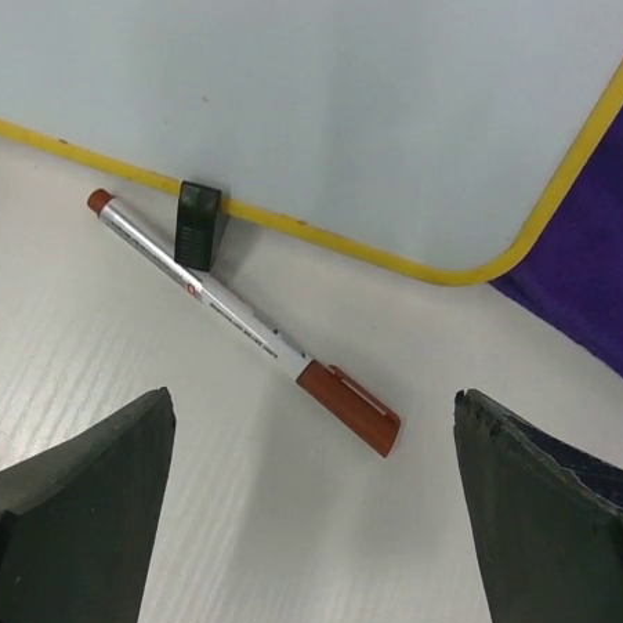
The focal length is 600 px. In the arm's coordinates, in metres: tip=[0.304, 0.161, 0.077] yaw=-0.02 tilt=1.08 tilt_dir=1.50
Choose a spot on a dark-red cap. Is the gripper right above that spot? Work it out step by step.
Dark-red cap: pixel (350, 408)
Going straight down, the gripper lands at: (298, 415)
Gap right in the image ≈ 0.018 m
Gap up in the image ≈ 0.002 m
Image right, in the arm's axes = (cos(yaw), sin(yaw)) = (cos(-0.02), sin(-0.02)) = (1.000, -0.020)
Image up, in the arm's axes = (-sin(yaw), cos(yaw)) = (0.020, 1.000)
Move = gap right × image right + gap up × image up = 0.018 × (1.000, -0.020) + 0.002 × (0.020, 1.000) = (0.018, 0.002) m
Goal = tip + move = (0.304, 0.161) + (0.018, 0.002) = (0.322, 0.163) m
Distance to move = √(0.018² + 0.002²) = 0.018 m
Lined up (within 0.02 m)? 0.018 < 0.02, so yes
